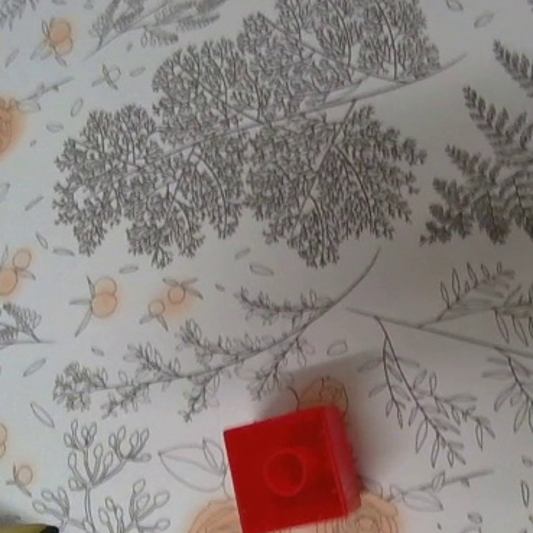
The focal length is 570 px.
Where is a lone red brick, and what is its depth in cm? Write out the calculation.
Location: (291, 470)
Edges: (282, 415), (305, 527)
Size in the image = √((305 − 282)² + (527 − 415)²) = 114 px
True size ≈ 3.2 cm
Depth = focal length × true size / size in the image = 570 × 3.2 / 114 = 16.0 cm
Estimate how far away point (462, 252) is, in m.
0.179
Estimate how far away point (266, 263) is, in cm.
19.6
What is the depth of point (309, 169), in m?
0.197
